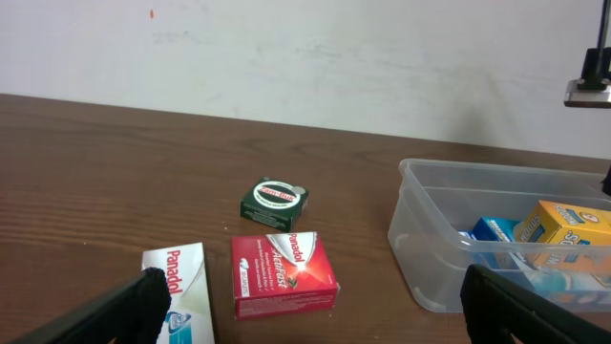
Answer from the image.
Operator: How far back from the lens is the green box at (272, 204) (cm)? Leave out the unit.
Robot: 35.6
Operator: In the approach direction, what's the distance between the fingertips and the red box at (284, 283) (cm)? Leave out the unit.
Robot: 12.3
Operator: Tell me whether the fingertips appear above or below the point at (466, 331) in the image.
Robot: above
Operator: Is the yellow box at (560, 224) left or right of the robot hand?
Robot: right
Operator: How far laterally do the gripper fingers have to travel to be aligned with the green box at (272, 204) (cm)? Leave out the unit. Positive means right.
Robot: -4.1
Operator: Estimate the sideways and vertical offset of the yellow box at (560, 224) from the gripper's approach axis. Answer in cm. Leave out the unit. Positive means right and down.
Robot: (24.6, 10.4)
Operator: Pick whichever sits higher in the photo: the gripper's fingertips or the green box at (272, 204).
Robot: the green box at (272, 204)
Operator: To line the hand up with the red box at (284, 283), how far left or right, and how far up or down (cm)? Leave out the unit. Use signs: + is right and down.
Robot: (-1.9, 12.6)
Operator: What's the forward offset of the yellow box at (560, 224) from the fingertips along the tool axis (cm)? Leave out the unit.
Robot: 17.7
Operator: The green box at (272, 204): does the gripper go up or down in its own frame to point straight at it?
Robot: down
